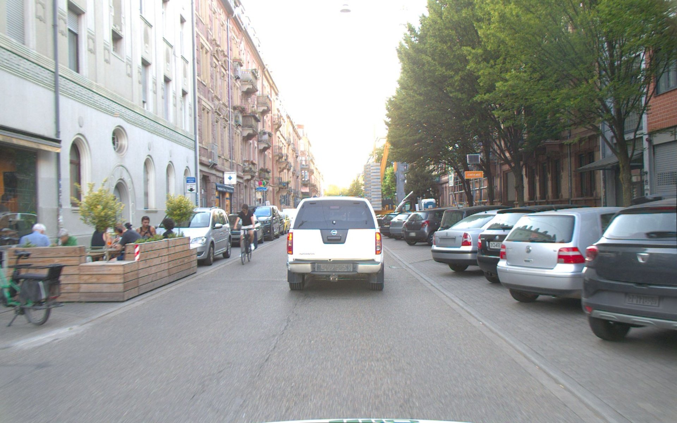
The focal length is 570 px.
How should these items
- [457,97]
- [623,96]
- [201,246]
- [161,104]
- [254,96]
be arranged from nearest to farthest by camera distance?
1. [623,96]
2. [201,246]
3. [161,104]
4. [457,97]
5. [254,96]

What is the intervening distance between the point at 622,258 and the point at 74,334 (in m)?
6.36

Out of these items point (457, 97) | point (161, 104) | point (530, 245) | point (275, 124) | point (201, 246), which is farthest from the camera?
point (275, 124)

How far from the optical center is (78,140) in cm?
1732

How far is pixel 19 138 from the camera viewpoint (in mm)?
13265

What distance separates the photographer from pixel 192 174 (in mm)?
30018

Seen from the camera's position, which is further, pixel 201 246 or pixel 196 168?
pixel 196 168

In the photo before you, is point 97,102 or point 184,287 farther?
point 97,102

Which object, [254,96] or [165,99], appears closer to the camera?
[165,99]

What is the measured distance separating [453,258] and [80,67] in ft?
42.0

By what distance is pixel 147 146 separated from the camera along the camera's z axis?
23.1 meters

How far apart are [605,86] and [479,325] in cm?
925

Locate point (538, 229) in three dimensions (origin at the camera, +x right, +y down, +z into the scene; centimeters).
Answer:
(289, 31, 846)

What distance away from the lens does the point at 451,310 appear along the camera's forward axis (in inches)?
345

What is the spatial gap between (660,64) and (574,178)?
1323cm

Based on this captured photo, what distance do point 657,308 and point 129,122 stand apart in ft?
64.0

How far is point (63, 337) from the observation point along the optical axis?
6.87 m

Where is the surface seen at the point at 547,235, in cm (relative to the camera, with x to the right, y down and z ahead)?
(298, 39, 835)

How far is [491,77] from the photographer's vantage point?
19951mm

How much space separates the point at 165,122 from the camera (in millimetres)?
25387

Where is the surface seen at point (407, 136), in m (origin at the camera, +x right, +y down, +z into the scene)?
(3.73, -4.04, 33.77)

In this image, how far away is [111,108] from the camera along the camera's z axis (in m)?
19.5

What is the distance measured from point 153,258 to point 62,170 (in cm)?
667
